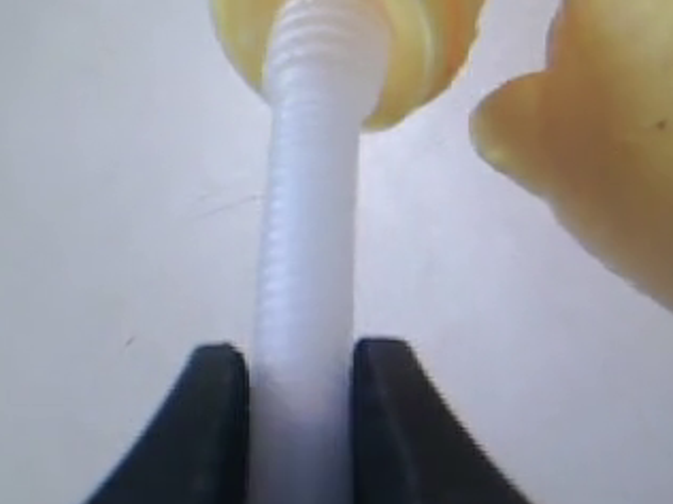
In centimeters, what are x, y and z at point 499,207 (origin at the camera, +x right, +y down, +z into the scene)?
(4.1, -1.2, 26.9)

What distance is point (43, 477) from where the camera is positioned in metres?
0.359

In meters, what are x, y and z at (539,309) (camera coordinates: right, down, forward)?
(0.049, 0.013, 0.256)

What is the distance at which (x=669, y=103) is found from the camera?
15.3 cm

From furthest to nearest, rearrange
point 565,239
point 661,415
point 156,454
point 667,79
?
point 565,239 → point 661,415 → point 667,79 → point 156,454

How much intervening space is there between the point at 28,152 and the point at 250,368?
1.051 feet

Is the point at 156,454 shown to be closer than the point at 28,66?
Yes

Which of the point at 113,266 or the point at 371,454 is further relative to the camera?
the point at 113,266

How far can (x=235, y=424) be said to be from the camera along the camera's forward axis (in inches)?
3.92

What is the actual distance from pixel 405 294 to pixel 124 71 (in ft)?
0.512

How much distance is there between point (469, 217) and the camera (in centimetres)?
27.4

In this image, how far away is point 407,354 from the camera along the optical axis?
0.114 meters

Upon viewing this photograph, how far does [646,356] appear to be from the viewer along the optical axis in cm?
23.9

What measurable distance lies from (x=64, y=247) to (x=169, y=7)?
9.5 cm

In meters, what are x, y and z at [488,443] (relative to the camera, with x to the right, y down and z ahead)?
(0.036, 0.045, 0.259)

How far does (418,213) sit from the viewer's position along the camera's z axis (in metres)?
0.284

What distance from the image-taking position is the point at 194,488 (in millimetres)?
87

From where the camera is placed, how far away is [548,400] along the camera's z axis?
0.823ft

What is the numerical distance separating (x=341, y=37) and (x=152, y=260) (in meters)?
0.227

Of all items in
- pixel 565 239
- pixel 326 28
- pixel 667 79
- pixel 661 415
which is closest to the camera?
pixel 326 28

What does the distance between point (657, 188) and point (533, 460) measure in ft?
0.355

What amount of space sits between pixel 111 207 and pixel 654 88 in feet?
0.808

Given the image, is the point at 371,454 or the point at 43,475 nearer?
the point at 371,454
